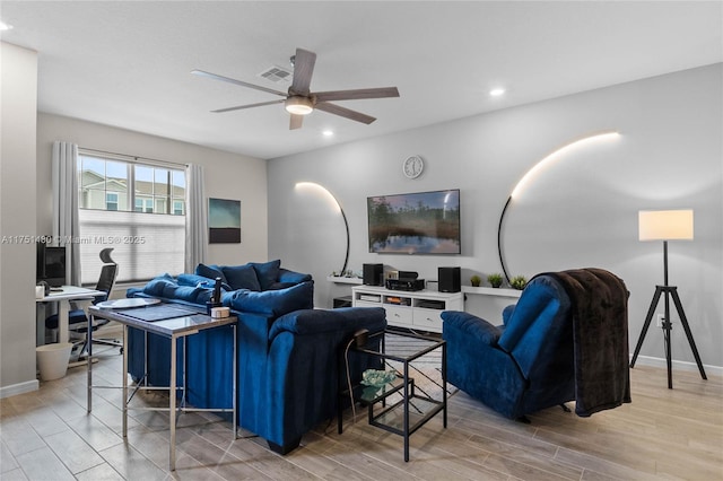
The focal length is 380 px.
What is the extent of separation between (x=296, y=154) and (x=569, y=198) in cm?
453

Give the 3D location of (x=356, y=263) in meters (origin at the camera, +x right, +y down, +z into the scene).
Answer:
(-0.08, 0.37, 6.05)

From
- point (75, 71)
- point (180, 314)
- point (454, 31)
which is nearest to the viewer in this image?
point (180, 314)

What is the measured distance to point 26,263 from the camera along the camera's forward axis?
3178 mm

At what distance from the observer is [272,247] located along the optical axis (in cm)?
728

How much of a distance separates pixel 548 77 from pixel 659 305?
8.19ft

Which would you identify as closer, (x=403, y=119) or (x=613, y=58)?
(x=613, y=58)

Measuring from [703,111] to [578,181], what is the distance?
1.15 meters

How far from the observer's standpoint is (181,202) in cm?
611

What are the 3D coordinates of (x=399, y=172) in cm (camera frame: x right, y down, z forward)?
(56, -101, 554)

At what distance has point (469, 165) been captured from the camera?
4898 mm

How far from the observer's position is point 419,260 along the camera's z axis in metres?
5.35

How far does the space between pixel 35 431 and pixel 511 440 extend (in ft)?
10.1

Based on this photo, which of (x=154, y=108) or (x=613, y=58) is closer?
(x=613, y=58)

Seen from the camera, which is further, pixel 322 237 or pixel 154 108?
pixel 322 237

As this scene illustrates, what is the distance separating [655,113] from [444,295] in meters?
2.86

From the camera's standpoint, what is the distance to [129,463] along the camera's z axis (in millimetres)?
2121

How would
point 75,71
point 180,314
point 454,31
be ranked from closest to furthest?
point 180,314
point 454,31
point 75,71

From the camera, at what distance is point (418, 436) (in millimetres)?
2428

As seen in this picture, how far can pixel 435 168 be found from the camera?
5188mm

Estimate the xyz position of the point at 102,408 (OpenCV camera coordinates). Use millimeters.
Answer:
(-1952, 1263, 2826)

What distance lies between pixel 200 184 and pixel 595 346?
19.2ft

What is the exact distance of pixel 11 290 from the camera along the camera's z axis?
122 inches
